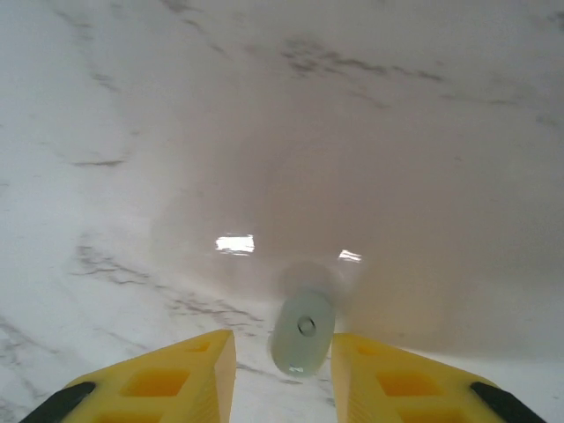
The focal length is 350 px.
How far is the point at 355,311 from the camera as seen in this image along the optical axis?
9.4 centimetres

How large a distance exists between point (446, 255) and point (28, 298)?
15.5cm

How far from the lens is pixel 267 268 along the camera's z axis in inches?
3.80

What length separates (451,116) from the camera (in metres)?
0.067

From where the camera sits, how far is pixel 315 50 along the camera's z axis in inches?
2.72

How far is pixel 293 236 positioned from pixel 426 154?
37 mm

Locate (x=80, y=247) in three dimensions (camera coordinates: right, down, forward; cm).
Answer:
(-6.8, 1.1, 11.6)

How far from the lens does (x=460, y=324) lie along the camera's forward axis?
0.283ft

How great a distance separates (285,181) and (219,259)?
3.3 centimetres

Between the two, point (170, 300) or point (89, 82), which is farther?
point (170, 300)

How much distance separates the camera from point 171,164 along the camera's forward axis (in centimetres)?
9.1

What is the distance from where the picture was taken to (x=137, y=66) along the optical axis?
82 millimetres

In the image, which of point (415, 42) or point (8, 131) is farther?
point (8, 131)

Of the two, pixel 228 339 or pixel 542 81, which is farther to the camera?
pixel 228 339

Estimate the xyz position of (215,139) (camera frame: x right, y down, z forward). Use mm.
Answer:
(-16, -18, 84)

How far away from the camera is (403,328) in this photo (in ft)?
0.301

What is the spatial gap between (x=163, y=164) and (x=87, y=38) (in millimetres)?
34

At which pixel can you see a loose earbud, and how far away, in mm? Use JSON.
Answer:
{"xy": [301, 333], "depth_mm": 88}
